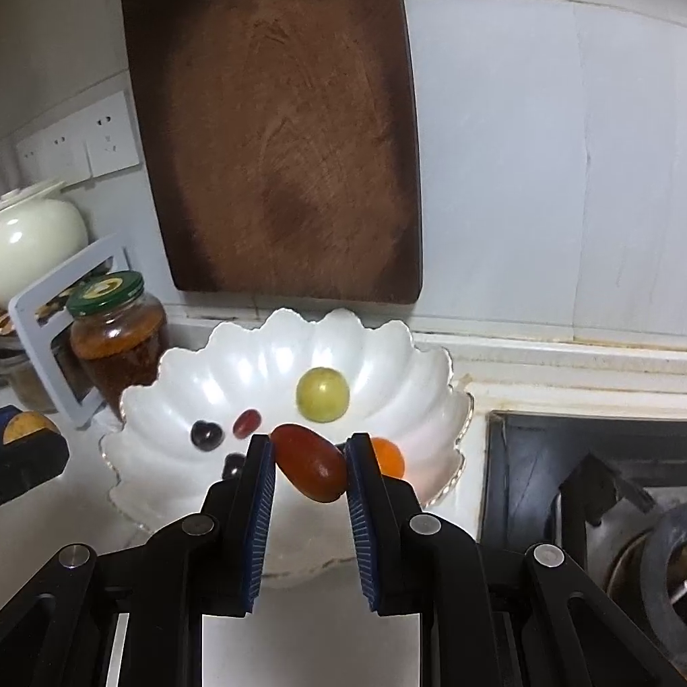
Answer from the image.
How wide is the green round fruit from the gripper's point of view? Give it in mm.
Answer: 46 millimetres
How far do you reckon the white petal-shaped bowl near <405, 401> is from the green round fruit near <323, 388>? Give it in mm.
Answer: 73 millimetres
